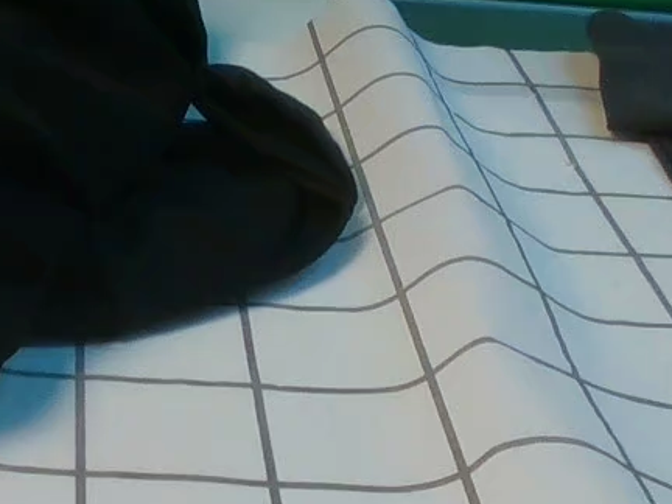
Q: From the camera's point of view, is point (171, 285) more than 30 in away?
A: nope
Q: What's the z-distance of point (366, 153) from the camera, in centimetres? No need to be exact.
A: approximately 49 cm
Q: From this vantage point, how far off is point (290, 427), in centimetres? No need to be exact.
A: approximately 37 cm
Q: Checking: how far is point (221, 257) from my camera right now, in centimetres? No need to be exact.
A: approximately 41 cm
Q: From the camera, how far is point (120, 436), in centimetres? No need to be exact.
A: approximately 35 cm
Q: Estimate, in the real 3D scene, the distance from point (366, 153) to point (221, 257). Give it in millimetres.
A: approximately 94 mm
